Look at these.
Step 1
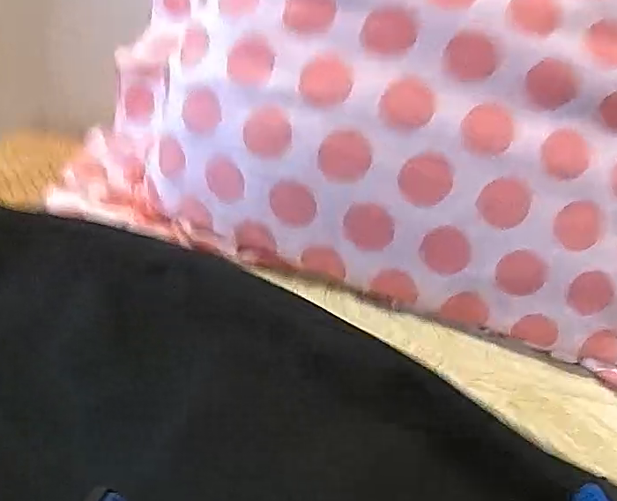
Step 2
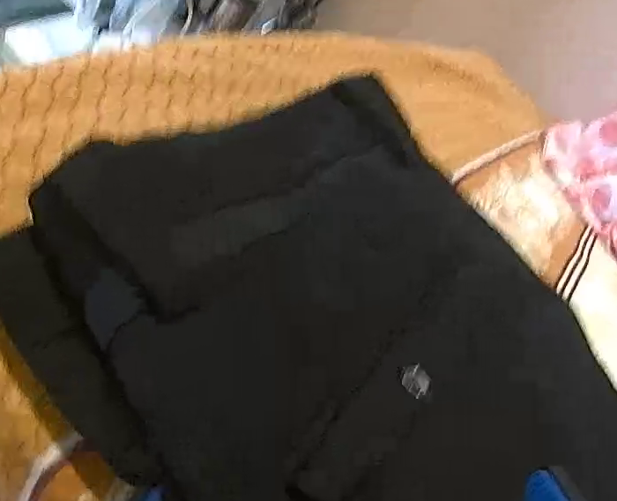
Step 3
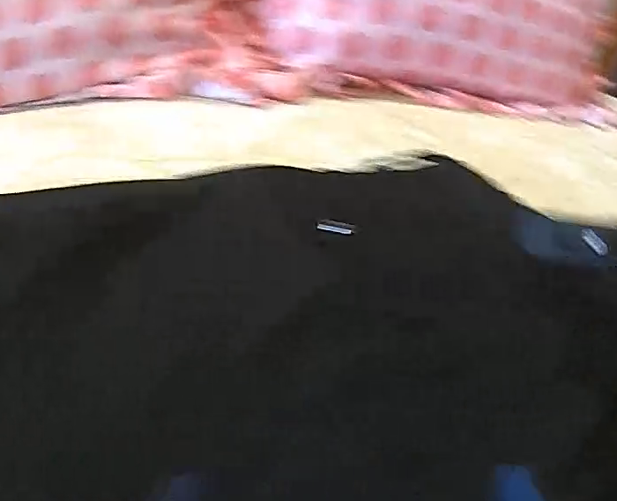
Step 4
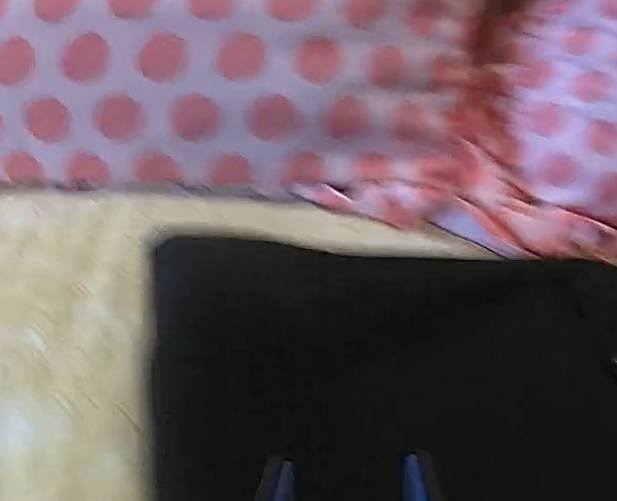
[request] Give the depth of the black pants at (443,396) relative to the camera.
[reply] 19.4 cm
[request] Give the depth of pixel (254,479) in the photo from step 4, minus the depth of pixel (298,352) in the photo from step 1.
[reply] -11.1 cm
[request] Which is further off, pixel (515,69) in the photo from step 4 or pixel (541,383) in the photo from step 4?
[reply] pixel (515,69) in the photo from step 4
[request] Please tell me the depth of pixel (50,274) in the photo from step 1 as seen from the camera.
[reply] 28.2 cm
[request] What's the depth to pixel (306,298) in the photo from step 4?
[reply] 21.5 cm
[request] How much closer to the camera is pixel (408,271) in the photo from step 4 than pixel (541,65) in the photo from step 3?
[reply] 29.7 cm
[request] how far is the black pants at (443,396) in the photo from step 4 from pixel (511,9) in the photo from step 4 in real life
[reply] 35.6 cm
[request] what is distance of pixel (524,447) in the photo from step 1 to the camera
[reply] 23.6 cm
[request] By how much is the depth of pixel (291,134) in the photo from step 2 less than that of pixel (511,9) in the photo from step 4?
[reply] 20.6 cm
